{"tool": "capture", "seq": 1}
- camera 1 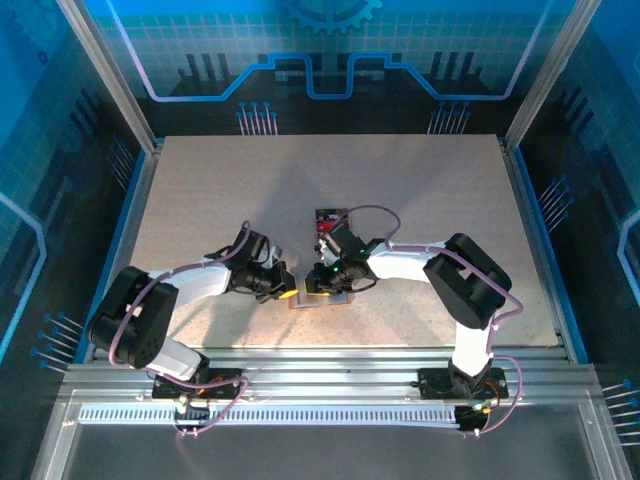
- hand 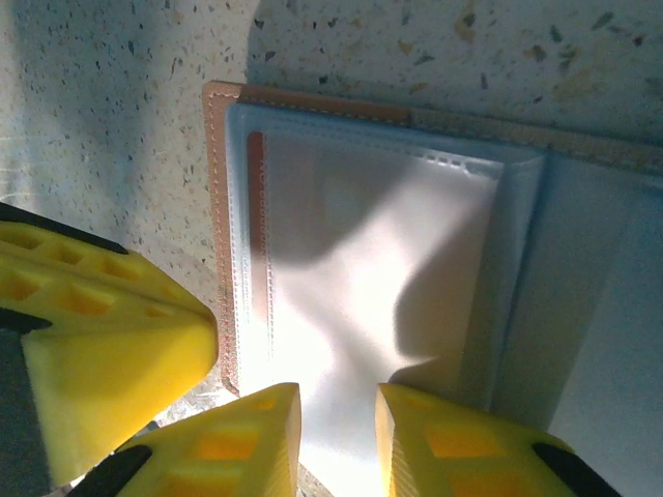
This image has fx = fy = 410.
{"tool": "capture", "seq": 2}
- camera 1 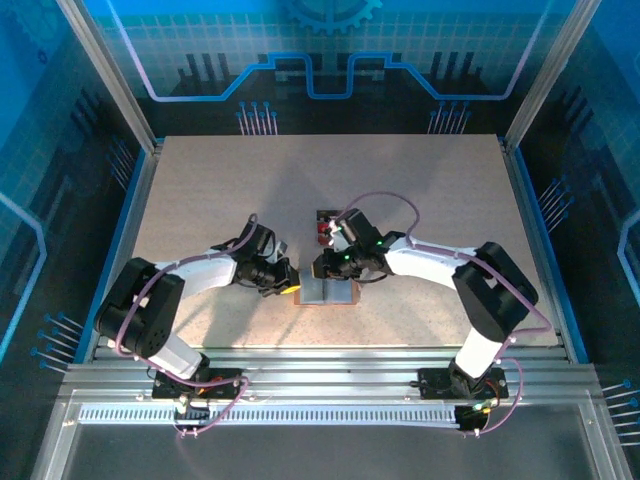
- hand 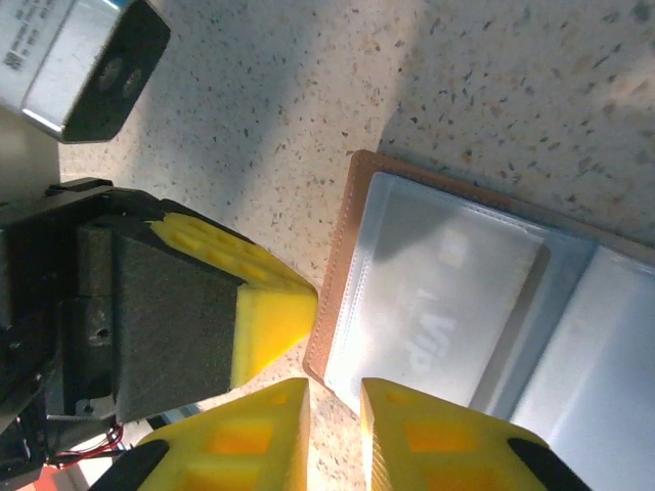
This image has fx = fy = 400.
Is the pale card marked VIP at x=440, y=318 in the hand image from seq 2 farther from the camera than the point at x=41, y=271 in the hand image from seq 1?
yes
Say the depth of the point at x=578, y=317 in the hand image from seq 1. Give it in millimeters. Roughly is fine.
67
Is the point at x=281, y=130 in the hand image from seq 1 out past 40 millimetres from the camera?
yes
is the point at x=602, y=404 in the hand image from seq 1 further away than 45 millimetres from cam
yes
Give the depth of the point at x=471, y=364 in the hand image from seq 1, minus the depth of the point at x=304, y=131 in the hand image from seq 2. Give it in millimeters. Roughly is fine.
-93
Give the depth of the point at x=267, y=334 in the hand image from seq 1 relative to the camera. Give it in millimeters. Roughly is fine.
120
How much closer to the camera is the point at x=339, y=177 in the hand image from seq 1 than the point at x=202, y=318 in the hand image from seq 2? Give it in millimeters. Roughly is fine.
32
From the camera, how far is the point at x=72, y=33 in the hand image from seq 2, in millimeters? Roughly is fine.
92
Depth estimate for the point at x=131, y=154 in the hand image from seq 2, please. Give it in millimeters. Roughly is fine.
290
